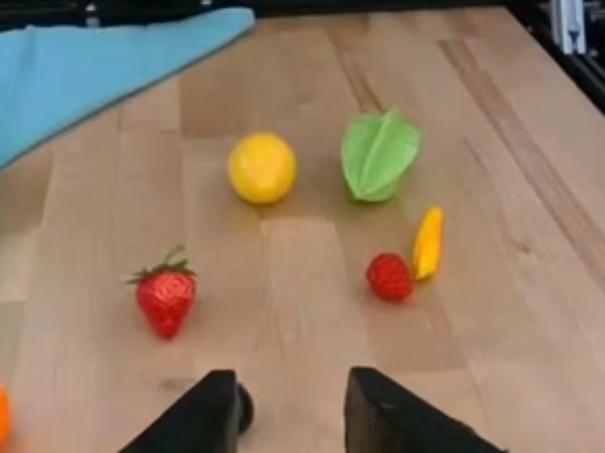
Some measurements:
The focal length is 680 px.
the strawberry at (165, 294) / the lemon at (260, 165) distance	116 millimeters
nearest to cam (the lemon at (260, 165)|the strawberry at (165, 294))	the strawberry
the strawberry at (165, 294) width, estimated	30 millimeters
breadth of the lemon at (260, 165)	40 millimeters
